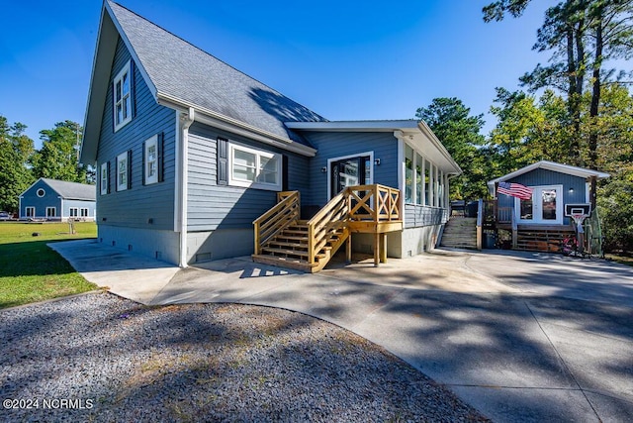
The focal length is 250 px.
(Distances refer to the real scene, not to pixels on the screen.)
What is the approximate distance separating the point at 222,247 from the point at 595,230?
13088mm

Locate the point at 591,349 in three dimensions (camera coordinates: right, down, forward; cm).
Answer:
(274, 137, 249)

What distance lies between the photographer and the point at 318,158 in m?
9.40

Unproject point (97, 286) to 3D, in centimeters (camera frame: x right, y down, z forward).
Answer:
(-390, 134, 445)

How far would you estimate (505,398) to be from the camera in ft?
5.81

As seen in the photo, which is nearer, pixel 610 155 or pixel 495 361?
pixel 495 361

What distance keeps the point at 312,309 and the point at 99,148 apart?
538 inches

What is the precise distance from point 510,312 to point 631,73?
21.4m

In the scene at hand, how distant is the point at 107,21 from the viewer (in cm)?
864

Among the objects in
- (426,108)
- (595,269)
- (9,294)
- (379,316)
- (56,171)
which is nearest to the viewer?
(379,316)

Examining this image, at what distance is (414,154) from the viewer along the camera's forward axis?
8914mm

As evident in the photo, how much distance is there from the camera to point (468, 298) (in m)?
3.93

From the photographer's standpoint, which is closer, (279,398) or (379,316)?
(279,398)

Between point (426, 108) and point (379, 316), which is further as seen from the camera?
point (426, 108)

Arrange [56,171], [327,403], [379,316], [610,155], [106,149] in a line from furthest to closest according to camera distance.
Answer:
[56,171] > [610,155] > [106,149] > [379,316] > [327,403]

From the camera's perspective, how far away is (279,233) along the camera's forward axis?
24.2 feet

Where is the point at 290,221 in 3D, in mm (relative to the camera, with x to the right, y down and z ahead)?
(-809, 305, 7723)

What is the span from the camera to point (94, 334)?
2.73 metres

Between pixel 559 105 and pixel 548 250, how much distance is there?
1372cm

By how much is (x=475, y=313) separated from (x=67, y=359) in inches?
177

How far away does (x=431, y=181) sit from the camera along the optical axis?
10.8 m

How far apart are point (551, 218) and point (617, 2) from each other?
11.1 meters

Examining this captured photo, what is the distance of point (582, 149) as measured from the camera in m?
14.4
